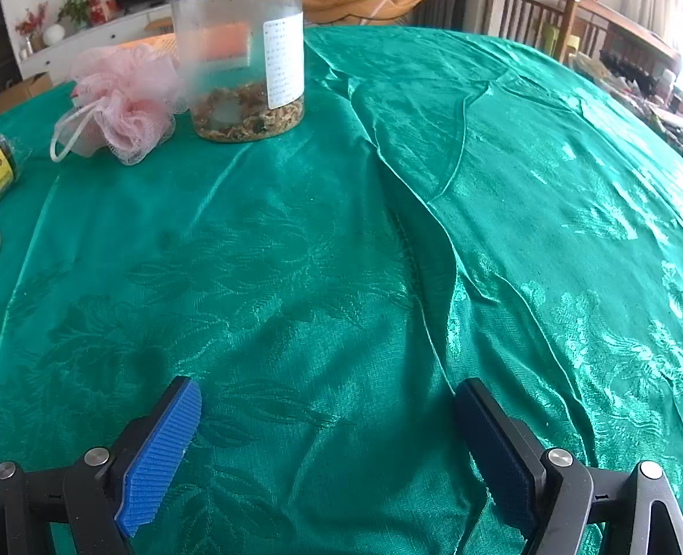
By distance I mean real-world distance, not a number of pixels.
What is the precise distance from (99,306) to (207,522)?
0.10 m

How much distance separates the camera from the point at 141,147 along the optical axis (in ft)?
0.64

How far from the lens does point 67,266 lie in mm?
147

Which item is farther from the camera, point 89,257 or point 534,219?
point 534,219

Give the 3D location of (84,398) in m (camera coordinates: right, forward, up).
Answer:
(-0.099, 0.107, -0.047)

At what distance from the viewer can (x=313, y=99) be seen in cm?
25.6

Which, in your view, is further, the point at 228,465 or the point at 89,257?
the point at 89,257

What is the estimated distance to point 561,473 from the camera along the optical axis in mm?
62

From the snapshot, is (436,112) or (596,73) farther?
(596,73)

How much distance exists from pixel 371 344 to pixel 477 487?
0.06 metres

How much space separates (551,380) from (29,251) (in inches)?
10.84

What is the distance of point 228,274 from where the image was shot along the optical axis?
0.482ft

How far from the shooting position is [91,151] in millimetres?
199

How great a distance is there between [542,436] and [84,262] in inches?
8.63

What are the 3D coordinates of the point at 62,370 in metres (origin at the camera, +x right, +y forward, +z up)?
(-0.116, 0.113, -0.038)

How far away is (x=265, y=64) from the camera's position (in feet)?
0.60

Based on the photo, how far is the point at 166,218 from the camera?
16.9 centimetres
